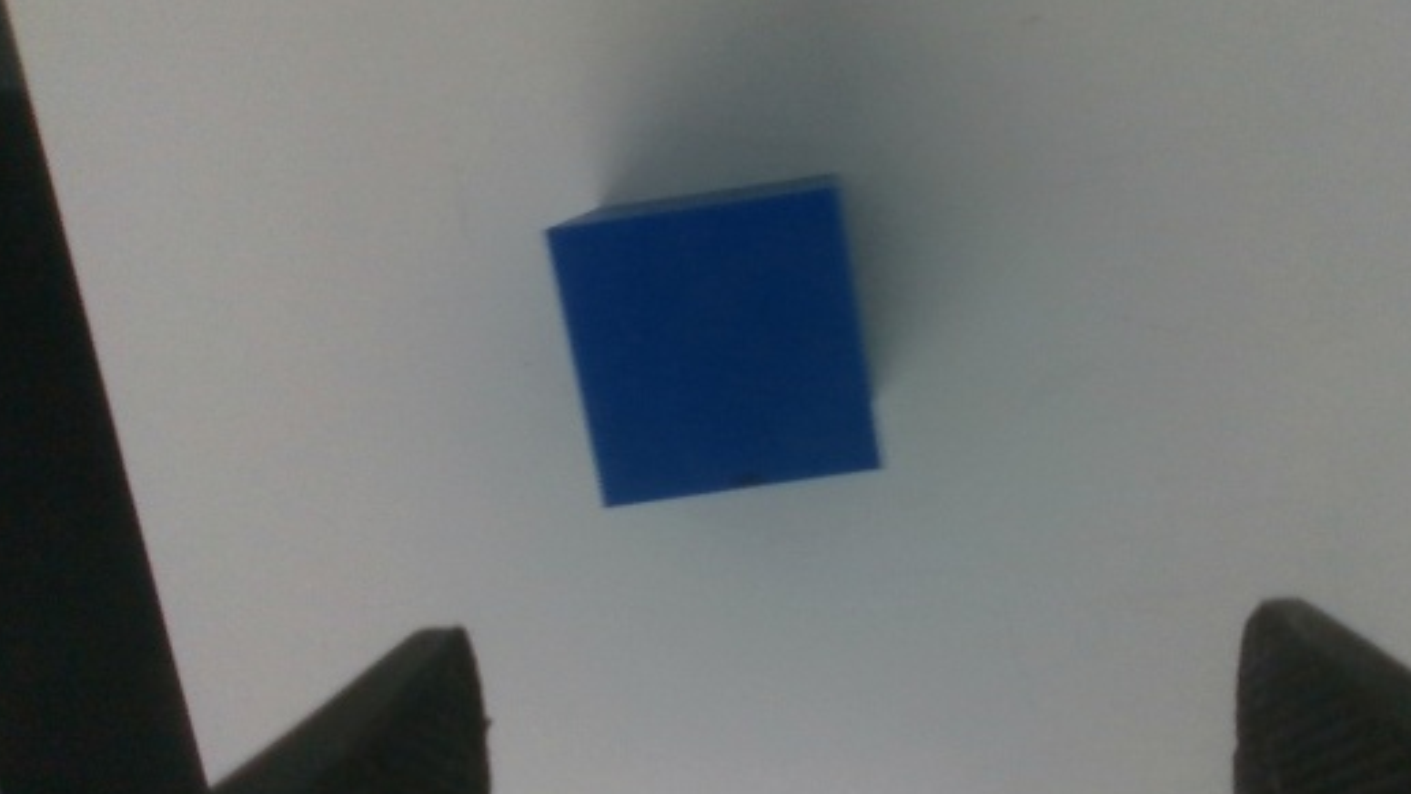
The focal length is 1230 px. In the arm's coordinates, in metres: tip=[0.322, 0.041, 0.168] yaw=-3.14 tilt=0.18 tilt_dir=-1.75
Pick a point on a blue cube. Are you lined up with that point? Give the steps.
Blue cube: pixel (705, 285)
Spot straight below the gripper: (836, 482)
Error right in the image: about -0.020 m
Error up in the image: about 0.034 m
Image right, in the arm's axes = (cos(yaw), sin(yaw)) = (cos(-3.14), sin(-3.14)) = (-1.000, -0.002)
Image up, in the arm's axes = (-sin(yaw), cos(yaw)) = (0.002, -1.000)
Move = error right * image right + error up * image up = -0.020 * (-1.000, -0.002) + 0.034 * (0.002, -1.000) = (0.020, -0.034) m
Target = tip + move = (0.322, 0.041) + (0.020, -0.034) = (0.342, 0.007) m
Length of the move = sqrt(0.020^2 + (-0.034)^2) = 0.039 m
Lined up (within 0.02 m)? 0.039 >= 0.02, so no
